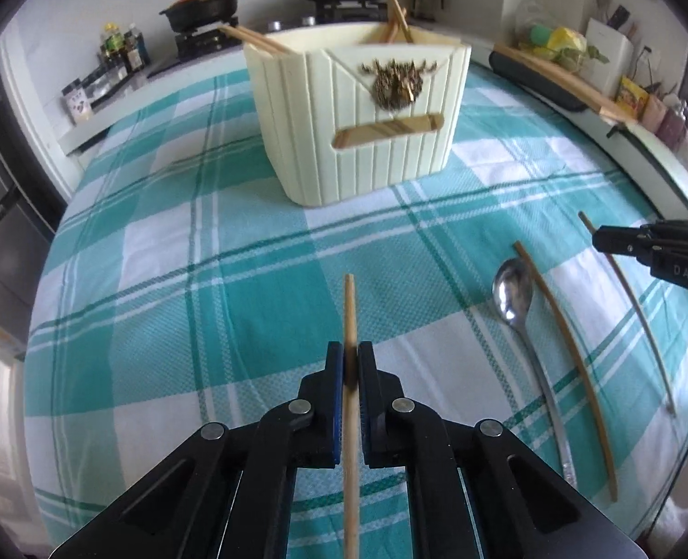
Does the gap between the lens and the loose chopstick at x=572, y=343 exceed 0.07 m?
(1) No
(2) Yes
(2)
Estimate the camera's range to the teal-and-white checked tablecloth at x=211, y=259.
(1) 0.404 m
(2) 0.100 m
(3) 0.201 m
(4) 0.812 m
(3)
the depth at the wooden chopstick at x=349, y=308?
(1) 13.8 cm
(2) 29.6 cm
(1)
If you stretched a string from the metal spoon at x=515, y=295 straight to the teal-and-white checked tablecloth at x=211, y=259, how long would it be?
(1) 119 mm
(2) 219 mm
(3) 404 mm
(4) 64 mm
(2)
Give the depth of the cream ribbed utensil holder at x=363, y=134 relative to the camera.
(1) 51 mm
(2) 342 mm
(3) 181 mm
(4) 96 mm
(3)
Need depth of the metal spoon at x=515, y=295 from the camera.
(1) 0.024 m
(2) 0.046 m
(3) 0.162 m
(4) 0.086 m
(3)
